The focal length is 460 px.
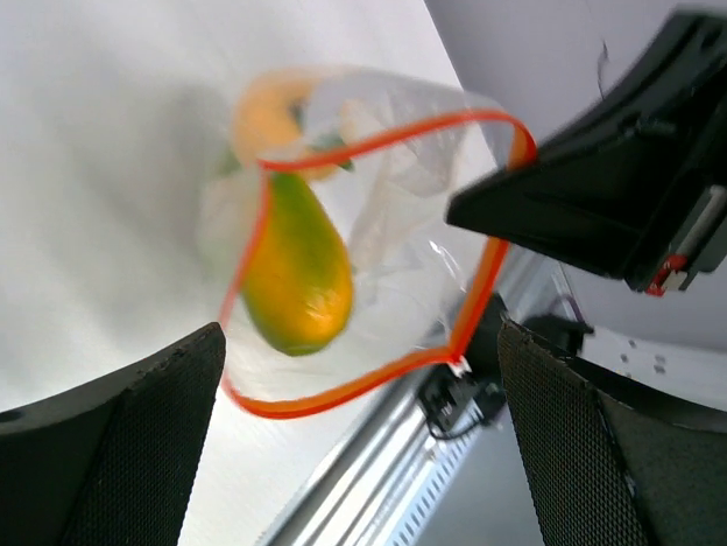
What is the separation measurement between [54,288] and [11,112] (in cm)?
11.4

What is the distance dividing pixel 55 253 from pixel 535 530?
678 millimetres

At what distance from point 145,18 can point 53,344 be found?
0.819ft

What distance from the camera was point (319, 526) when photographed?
40.5 cm

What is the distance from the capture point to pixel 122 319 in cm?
31.6

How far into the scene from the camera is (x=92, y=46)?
1.054 feet

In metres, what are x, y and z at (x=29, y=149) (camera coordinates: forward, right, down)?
(0.291, -0.214, -0.079)

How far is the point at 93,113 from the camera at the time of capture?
317 millimetres

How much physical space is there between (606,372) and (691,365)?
1.341ft

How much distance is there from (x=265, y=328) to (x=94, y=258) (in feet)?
0.488

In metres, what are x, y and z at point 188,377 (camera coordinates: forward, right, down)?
(0.119, -0.046, 0.027)

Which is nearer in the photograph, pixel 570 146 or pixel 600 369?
pixel 600 369

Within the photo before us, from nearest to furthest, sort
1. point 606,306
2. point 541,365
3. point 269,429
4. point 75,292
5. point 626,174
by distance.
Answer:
point 541,365 < point 626,174 < point 75,292 < point 269,429 < point 606,306

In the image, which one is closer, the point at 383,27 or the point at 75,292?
the point at 75,292

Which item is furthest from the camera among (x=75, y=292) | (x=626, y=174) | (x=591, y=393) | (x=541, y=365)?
(x=75, y=292)

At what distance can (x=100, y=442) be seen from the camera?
80 millimetres

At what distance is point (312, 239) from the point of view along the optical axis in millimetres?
247

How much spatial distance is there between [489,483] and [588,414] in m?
0.554

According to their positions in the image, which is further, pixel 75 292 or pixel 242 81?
pixel 242 81

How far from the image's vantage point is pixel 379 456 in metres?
0.460

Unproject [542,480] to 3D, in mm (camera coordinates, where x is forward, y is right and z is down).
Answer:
(113, 45, 52)

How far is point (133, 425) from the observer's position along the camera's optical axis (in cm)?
9.1

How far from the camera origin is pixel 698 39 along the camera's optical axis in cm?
16.6
